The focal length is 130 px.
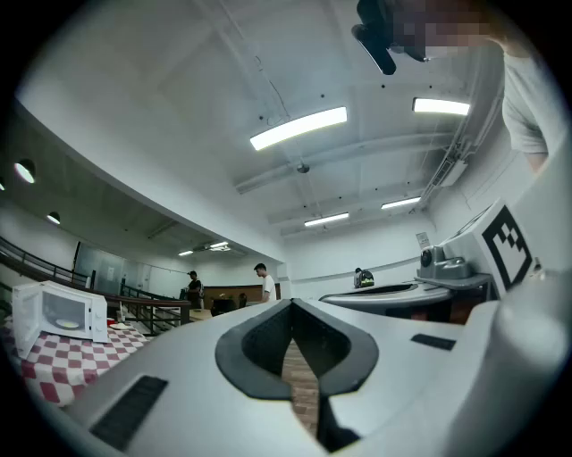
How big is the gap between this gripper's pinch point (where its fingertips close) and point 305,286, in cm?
484.0

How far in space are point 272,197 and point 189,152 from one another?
2.20 meters

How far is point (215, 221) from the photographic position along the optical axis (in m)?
2.23

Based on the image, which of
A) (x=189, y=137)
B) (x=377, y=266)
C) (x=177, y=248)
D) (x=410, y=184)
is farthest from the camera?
(x=177, y=248)

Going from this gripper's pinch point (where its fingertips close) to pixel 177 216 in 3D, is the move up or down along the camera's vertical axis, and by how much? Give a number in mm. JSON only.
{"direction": "up", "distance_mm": 263}

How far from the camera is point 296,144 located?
2.14m

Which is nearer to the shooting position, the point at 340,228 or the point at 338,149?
the point at 338,149

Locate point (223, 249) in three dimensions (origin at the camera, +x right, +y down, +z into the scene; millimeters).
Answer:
(-2403, 686, 4748)

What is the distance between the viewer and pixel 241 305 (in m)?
2.83

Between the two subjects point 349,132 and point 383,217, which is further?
point 383,217

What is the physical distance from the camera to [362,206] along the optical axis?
3587 mm

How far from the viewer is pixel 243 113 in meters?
1.73

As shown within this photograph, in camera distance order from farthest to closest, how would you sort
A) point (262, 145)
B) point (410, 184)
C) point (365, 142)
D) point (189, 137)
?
1. point (410, 184)
2. point (365, 142)
3. point (189, 137)
4. point (262, 145)

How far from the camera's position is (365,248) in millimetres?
4175

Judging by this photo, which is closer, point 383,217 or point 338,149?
point 338,149

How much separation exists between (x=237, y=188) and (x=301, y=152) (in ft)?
5.39

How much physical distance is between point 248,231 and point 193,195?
1539 millimetres

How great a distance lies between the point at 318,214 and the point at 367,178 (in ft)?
5.36

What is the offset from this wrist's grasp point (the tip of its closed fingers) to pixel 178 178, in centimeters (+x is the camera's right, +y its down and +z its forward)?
(-165.0, -83.9, 150.7)

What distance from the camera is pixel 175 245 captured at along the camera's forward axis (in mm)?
5270

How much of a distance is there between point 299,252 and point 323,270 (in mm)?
1067

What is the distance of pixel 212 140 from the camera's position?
2045 mm

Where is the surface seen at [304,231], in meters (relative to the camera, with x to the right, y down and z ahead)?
(0.572, 0.015, 4.726)

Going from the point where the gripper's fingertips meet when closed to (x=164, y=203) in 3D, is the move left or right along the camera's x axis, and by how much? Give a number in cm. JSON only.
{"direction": "left", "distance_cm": 162.3}

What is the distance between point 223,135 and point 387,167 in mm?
3600

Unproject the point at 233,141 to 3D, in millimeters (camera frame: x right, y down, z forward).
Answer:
(-1011, -1676, 2139)

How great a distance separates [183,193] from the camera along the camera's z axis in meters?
1.69
